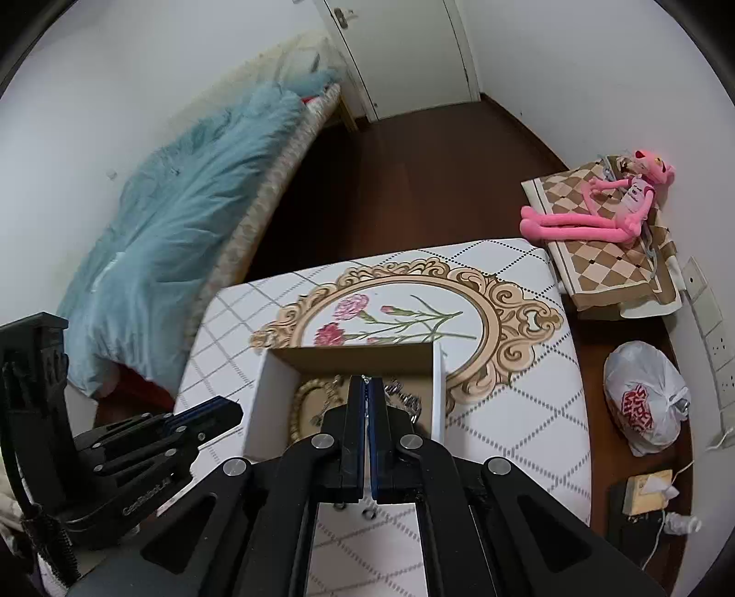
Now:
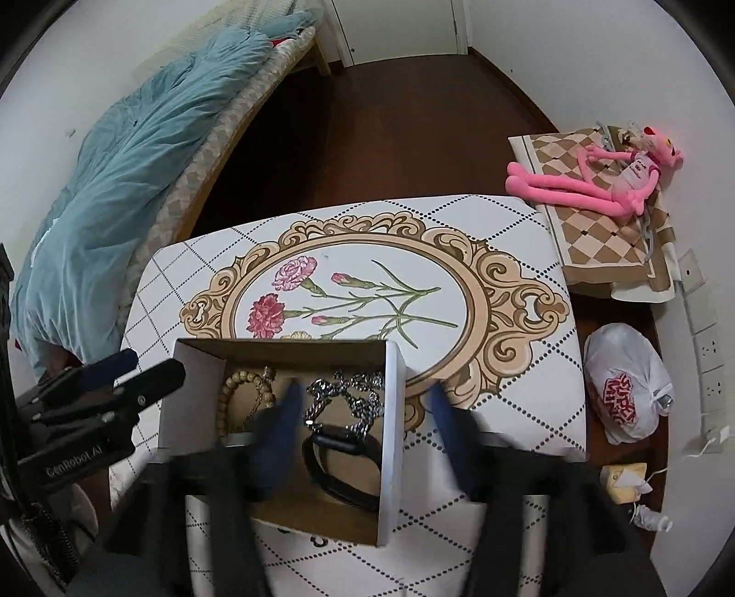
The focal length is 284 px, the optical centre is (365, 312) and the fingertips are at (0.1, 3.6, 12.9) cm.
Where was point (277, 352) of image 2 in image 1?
[346, 362]
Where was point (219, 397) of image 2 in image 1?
[292, 402]
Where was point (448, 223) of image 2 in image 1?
[467, 264]
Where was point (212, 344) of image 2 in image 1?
[297, 353]
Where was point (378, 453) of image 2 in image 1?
[425, 432]
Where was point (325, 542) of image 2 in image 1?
[375, 515]
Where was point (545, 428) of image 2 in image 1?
[550, 409]
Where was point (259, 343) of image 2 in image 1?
[335, 349]
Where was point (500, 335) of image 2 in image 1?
[509, 342]
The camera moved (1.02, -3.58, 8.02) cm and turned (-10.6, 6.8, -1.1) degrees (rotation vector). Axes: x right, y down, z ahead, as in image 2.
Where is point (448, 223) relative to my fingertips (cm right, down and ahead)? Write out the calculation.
Same point in image 1: (467, 264)
Lens distortion: too large to triangulate
Depth by eye ≈ 25.8 cm
Right of the camera ≈ 8.0 cm
Down from the camera ≈ -8.7 cm
From the fingertips = (right, down, depth) - fingertips = (8.0, -8.7, 25.8) - (0.1, 3.6, 12.9) = (7.9, -12.3, 12.9) cm
Between the fingers? no
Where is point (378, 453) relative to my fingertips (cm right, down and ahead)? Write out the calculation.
Same point in image 1: (425, 432)
Lens distortion: small
With the camera's turn undone = (425, 432) rotated by (10.6, -6.8, 1.1) degrees = (386, 373)
Shift in y = 373 - 453 = -80 px
Pixels from centre = 373 - 312 = 61 px
Depth = (focal length × move down - pixels from centre × move ahead) / shift = (284 × (-3.58) - 61 × 8.02) / (-80) = (-1016.72 - 489.22) / (-80) = -1505.94 / (-80) = 18.8 cm
Right of the camera ≈ 0.9 cm
Down from the camera ≈ 10.1 cm
From the fingertips = (right, down, depth) - fingertips = (0.9, 10.1, 18.8) - (0.1, 3.6, 12.9) = (0.8, 6.5, 5.9) cm
Between the fingers? no
